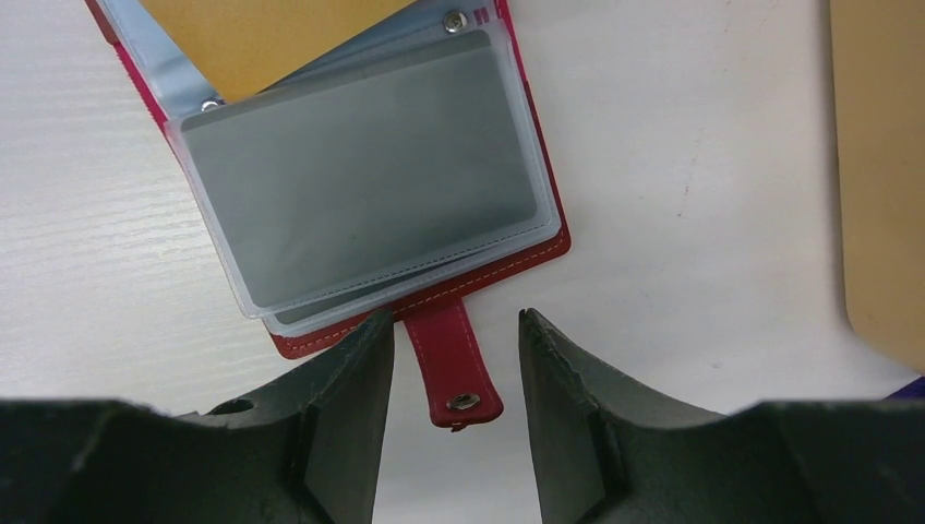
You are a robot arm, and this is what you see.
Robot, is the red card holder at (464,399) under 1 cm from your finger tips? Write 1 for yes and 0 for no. 0
